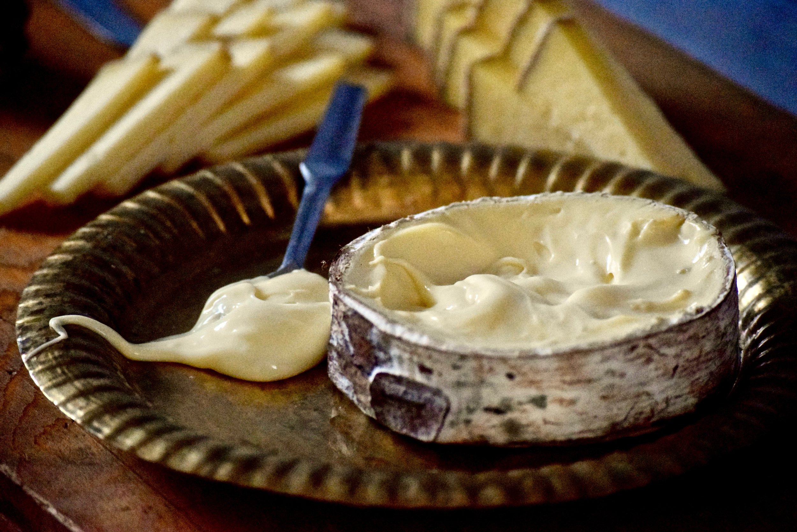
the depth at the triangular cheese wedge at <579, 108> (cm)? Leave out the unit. 48.2
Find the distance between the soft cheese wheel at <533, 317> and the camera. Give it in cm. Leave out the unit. 31.6
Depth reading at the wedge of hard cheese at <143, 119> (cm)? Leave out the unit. 46.2
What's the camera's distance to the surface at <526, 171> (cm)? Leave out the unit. 43.3
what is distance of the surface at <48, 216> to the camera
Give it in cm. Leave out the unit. 45.5
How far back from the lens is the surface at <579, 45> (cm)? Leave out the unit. 48.1
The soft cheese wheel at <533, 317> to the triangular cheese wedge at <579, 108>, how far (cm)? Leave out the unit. 18.4
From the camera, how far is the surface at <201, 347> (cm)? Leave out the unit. 34.8
